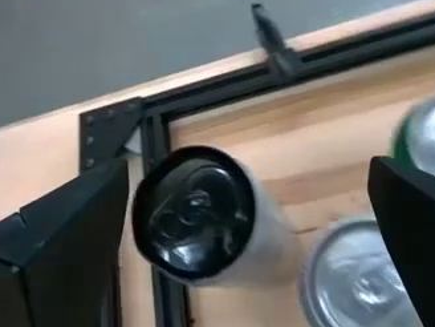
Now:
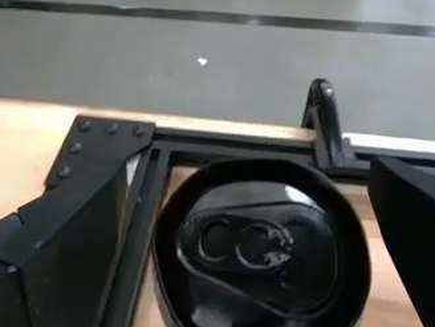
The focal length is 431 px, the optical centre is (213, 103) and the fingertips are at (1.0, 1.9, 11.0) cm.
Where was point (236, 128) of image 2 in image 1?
[206, 71]
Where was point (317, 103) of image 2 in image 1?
[261, 27]
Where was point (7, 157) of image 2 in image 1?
[45, 168]
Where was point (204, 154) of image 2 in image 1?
[187, 106]
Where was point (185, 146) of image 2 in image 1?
[170, 106]
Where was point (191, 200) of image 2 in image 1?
[148, 199]
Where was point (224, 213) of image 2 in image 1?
[167, 203]
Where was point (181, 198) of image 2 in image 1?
[141, 198]
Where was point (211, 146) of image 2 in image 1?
[190, 97]
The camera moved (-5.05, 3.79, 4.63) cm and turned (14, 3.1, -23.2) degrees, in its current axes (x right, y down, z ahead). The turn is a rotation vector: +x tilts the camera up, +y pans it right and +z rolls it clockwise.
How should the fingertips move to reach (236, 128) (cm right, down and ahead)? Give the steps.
Match in image 1: (206, 71)
Lens distortion: small
With the camera's turn undone = (206, 71) rotated by (-14, -3.1, 23.2) degrees = (175, 169)
Shift in x = 175 - 236 = -61 px
Pixels from centre = 175 - 213 = -38 px
Depth = (focal length * move right - pixels from centre * move ahead) / shift = (431 * (-5.05) - (-38) * 4.63) / (-61) = (-2176.55 - (-175.94)) / (-61) = -2000.61 / (-61) = 32.8 cm
Right of the camera = (x - centre x) * depth / focal length = (236 - 213) * 32.8 / 431 = 1.8 cm
Down from the camera = (y - centre y) * depth / focal length = (128 - 103) * 32.8 / 431 = 1.9 cm
Offset = (right, down, depth) - fingertips = (1.8, 1.9, 32.8) - (1.0, 1.9, 11.0) = (0.8, 0.0, 21.8) cm
Between the fingers? no
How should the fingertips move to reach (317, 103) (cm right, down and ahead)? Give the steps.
Match in image 1: (261, 27)
Lens distortion: small
With the camera's turn undone = (261, 27) rotated by (-14, -3.1, 23.2) degrees = (242, 150)
Shift in x = 242 - 317 = -75 px
Pixels from centre = 242 - 213 = 29 px
Depth = (focal length * move right - pixels from centre * move ahead) / shift = (431 * (-5.05) - 29 * 4.63) / (-75) = (-2176.55 - 134.27) / (-75) = -2310.82 / (-75) = 30.8 cm
Right of the camera = (x - centre x) * depth / focal length = (317 - 213) * 30.8 / 431 = 7.4 cm
Down from the camera = (y - centre y) * depth / focal length = (103 - 103) * 30.8 / 431 = 0.0 cm
Offset = (right, down, depth) - fingertips = (7.4, 0.0, 30.8) - (1.0, 1.9, 11.0) = (6.4, -1.9, 19.8) cm
Between the fingers? no
